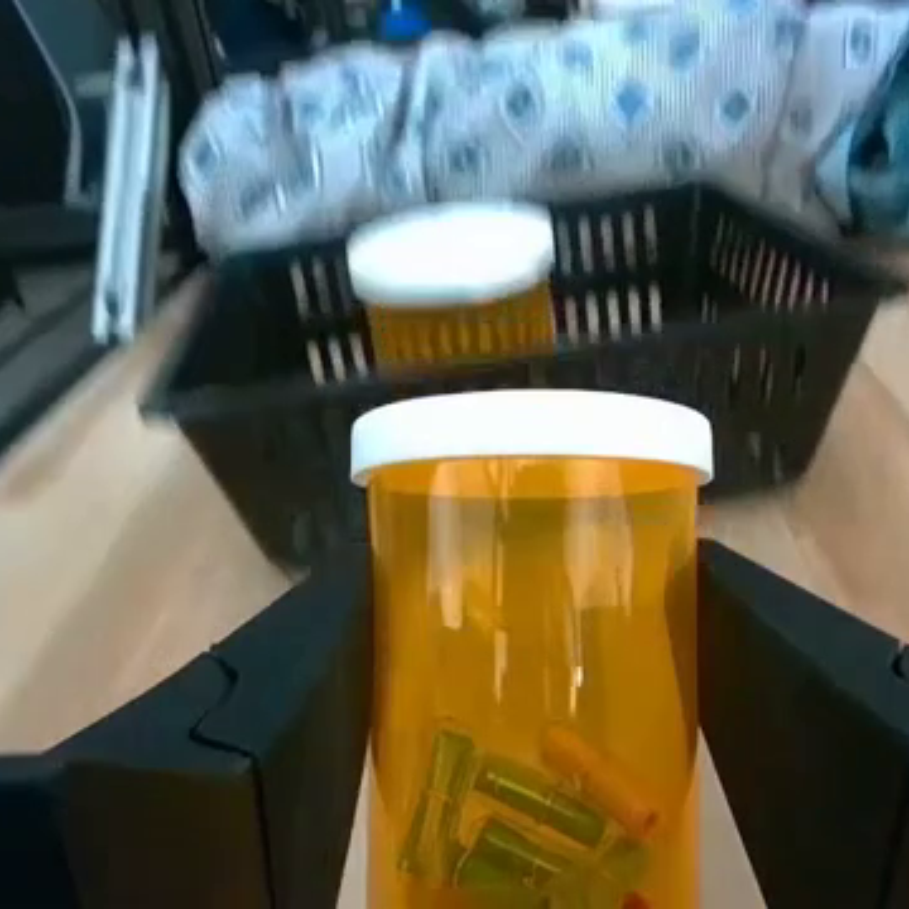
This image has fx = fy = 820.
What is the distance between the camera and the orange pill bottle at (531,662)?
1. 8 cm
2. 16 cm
1. 8 cm

